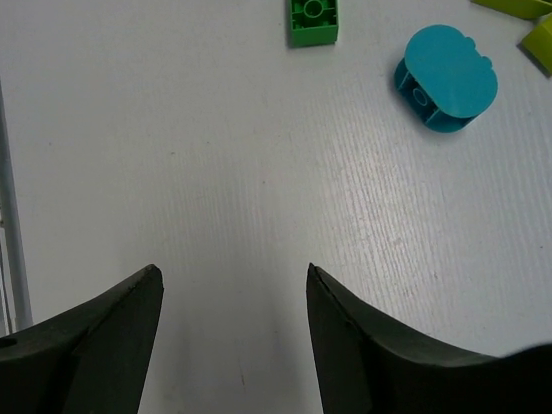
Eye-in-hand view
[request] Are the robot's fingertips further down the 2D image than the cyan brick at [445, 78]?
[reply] Yes.
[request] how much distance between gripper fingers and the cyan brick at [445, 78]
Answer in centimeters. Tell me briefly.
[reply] About 18.8 cm straight-line.
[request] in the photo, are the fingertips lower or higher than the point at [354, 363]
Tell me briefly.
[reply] The fingertips are higher in the photo.
